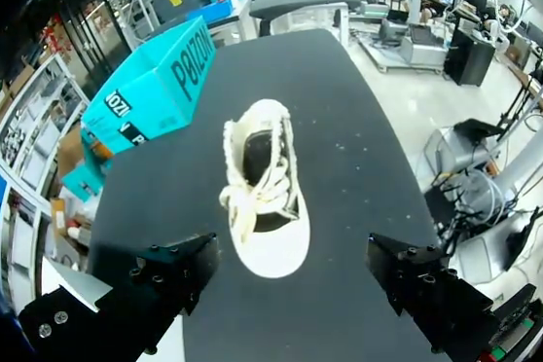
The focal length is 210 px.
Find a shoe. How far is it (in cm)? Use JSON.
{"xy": [267, 191], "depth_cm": 20.6}
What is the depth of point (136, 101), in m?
0.316
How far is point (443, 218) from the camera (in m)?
0.781
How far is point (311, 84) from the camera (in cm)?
42.1
